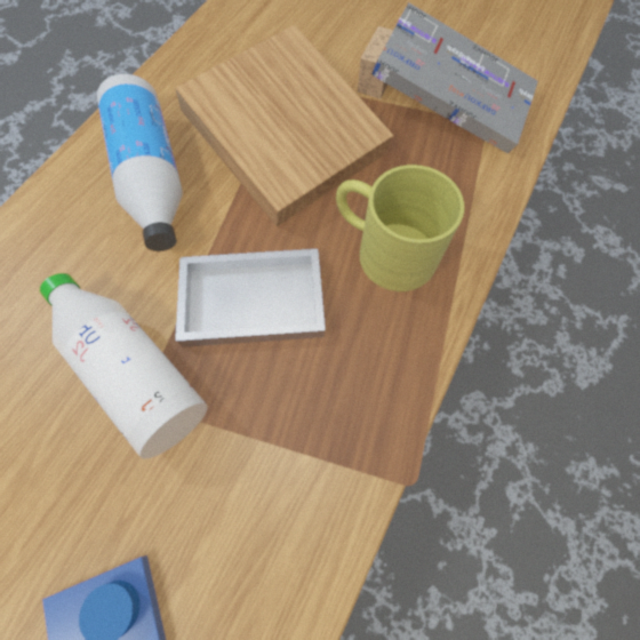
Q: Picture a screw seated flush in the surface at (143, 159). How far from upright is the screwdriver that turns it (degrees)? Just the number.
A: 13
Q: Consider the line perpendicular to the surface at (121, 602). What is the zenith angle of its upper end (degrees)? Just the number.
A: 0
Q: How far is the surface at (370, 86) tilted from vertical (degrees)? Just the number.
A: 0
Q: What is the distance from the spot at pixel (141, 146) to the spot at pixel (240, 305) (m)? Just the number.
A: 0.183
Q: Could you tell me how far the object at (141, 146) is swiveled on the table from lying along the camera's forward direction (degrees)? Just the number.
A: 19
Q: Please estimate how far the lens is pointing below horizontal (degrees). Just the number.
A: 67
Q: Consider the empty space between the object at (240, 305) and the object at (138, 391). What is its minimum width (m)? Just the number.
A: 0.017
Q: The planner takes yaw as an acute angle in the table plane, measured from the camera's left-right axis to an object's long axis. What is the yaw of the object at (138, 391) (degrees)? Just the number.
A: 46
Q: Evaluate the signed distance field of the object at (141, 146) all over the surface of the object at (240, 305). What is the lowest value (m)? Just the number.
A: 0.014
